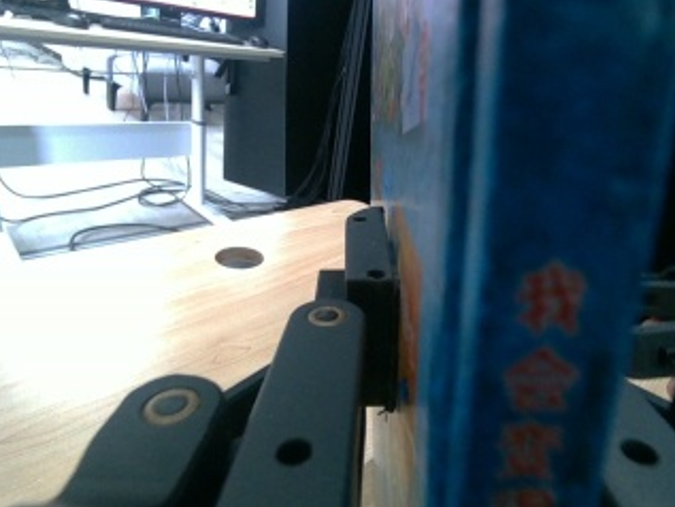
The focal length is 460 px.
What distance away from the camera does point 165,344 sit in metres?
0.36

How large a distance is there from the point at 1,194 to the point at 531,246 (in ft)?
8.03

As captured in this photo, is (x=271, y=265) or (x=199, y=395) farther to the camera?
(x=271, y=265)

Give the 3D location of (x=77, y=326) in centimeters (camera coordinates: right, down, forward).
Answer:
(-19.6, 5.6, 36.7)

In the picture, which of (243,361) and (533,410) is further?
(243,361)

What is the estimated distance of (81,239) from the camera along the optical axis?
178.1 cm

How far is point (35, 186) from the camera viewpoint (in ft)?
7.06

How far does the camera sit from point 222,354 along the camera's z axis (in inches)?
13.97

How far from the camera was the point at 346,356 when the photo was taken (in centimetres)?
6.9

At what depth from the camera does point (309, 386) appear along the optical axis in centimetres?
6.3

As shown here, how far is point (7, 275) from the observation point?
0.42 metres

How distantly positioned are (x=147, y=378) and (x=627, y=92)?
34.2 centimetres

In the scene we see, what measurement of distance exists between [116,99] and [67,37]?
2.41m

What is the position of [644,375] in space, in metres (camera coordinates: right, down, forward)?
(0.139, 0.055, 0.197)

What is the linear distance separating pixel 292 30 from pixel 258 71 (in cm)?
27.0

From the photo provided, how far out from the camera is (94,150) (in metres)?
1.78

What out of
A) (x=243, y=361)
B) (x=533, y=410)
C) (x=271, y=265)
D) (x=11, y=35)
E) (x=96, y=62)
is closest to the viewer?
(x=533, y=410)

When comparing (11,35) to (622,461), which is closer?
(622,461)

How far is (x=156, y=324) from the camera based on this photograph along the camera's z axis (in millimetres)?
380

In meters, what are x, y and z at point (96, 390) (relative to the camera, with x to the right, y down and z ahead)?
(-0.155, 0.089, 0.311)

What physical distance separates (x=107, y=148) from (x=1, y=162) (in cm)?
33.0

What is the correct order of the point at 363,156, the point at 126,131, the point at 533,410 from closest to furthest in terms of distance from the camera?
the point at 533,410 → the point at 363,156 → the point at 126,131

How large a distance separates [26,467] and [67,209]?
6.532 ft
